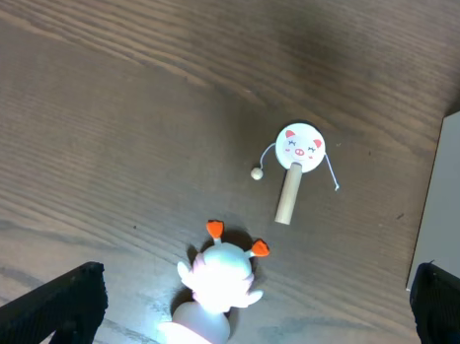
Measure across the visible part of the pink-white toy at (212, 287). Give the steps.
Real size: about 6.9 cm
Opposite edges: (181, 278), (256, 300)
Size in pixels = sqrt((256 - 181)^2 + (300 - 278)^2) = 78 px
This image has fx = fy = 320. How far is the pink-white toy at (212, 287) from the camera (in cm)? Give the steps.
Depth = focal length * real size / size in pixels = 320 * 6.9 / 78 = 28.3 cm
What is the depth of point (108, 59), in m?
0.333
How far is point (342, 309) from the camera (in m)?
0.314
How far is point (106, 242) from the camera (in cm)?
30.9
